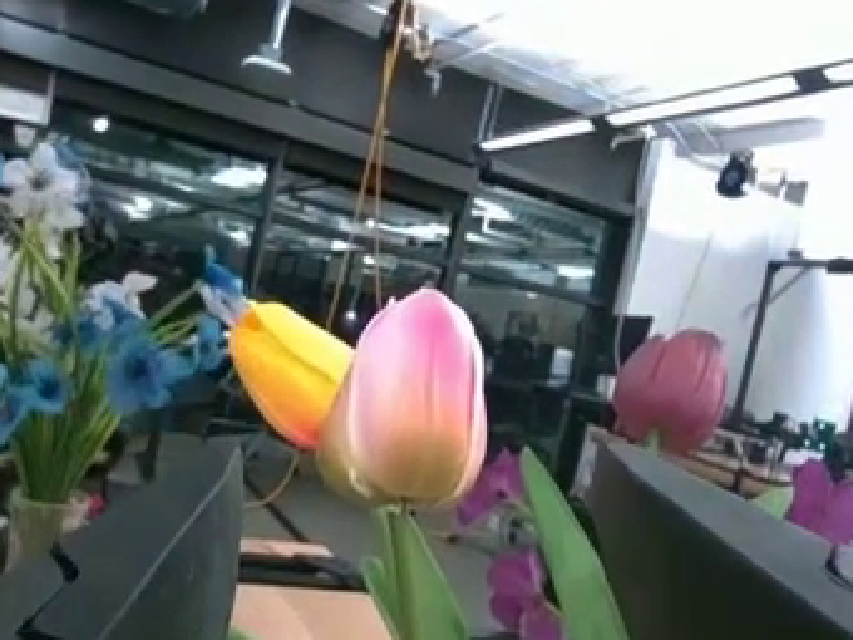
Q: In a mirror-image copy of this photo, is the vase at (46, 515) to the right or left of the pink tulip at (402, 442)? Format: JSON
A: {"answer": "right"}
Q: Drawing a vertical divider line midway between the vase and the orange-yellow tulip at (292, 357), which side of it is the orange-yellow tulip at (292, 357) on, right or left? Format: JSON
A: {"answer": "right"}
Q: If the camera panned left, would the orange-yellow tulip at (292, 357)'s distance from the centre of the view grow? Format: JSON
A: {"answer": "no"}
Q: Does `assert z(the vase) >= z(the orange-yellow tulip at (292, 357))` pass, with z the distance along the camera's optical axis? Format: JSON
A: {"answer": "yes"}
